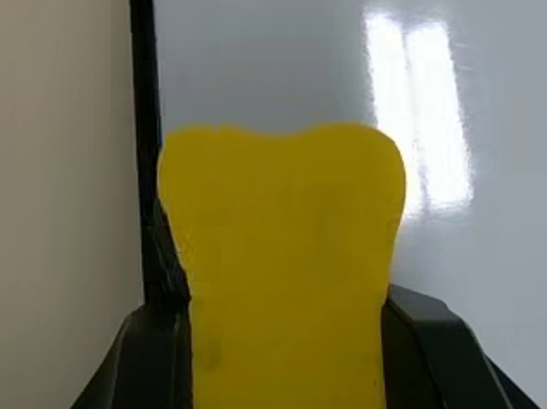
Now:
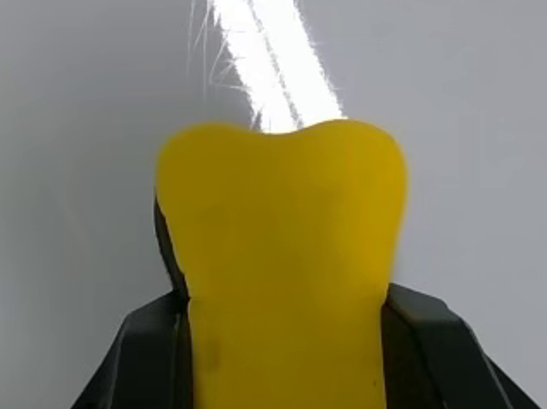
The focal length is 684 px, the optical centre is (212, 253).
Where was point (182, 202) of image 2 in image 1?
moved
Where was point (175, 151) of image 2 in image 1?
moved
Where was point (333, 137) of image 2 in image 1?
moved
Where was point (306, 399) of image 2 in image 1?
moved
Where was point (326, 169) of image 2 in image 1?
moved
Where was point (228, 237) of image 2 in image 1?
moved
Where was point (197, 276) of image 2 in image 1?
moved
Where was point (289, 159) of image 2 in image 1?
moved
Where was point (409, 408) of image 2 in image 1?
on the gripper
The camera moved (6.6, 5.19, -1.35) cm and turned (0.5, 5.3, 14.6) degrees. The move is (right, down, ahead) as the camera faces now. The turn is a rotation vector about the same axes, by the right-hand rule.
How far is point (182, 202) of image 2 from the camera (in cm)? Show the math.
Same point in image 1: it moved, so can't triangulate
Depth by eye ~ 9.0 cm
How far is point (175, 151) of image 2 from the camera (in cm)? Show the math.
Same point in image 1: it moved, so can't triangulate
Depth by eye ~ 9.2 cm
